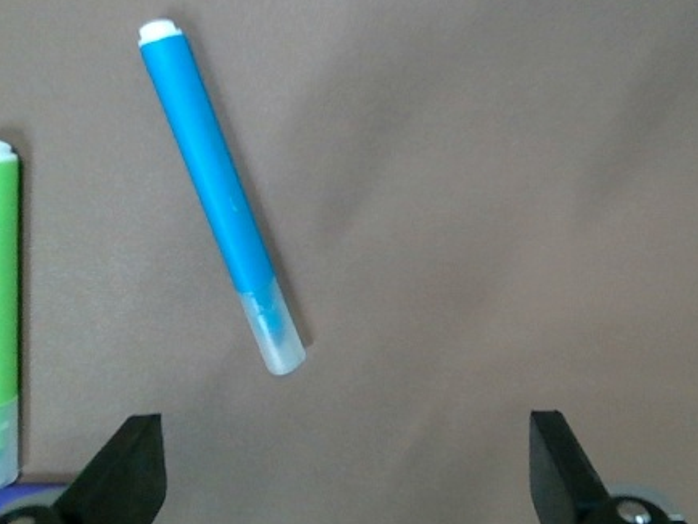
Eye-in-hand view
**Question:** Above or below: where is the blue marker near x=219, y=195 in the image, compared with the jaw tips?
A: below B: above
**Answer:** B: above

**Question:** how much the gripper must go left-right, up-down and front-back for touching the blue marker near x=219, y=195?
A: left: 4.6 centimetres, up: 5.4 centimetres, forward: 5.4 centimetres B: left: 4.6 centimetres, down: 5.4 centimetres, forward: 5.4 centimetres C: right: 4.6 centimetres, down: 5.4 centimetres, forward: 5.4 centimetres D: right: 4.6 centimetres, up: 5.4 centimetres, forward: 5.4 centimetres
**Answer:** A: left: 4.6 centimetres, up: 5.4 centimetres, forward: 5.4 centimetres

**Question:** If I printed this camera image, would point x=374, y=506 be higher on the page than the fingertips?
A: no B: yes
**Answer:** A: no

